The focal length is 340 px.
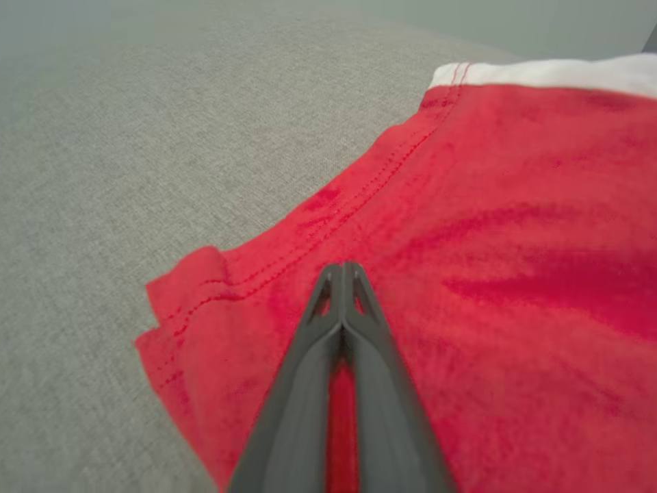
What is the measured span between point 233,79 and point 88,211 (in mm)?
127

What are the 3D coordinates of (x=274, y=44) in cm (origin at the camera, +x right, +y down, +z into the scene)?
(-4.2, -15.5, 25.3)

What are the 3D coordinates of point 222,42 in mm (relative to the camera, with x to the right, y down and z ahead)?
(-86, -165, 266)

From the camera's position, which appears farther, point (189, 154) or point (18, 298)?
point (189, 154)

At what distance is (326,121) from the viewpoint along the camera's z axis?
0.589 feet

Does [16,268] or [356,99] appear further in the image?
[356,99]

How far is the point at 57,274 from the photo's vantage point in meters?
0.134

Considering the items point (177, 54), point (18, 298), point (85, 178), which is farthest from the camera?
point (177, 54)

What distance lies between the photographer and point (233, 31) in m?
0.279

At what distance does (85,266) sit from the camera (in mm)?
135

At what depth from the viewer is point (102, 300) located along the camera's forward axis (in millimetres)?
125

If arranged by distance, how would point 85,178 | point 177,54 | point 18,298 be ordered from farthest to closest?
1. point 177,54
2. point 85,178
3. point 18,298

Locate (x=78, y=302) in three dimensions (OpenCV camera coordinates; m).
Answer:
(-0.095, 0.022, 0.125)

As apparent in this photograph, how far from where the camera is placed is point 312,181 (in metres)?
0.151

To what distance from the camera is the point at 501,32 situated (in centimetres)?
47.5

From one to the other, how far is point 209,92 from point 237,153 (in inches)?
2.95

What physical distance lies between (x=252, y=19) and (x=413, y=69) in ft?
0.568

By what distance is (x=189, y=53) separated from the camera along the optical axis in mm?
260

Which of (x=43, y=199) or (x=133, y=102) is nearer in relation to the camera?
(x=43, y=199)

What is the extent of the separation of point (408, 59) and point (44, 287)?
9.15 inches

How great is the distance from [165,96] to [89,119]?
4.8 centimetres

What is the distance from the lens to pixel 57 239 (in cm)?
14.6
